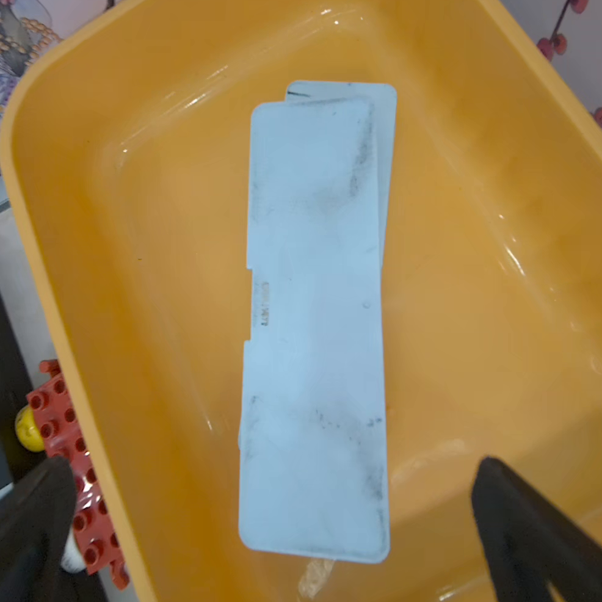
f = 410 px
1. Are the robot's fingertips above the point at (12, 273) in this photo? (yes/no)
no
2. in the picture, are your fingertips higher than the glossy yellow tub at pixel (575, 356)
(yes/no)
no
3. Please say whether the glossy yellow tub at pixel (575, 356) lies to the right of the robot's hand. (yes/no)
yes
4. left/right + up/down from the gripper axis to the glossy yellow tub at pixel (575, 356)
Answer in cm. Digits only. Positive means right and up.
(15.6, -5.3)
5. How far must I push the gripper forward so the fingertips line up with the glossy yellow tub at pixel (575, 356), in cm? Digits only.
10.8
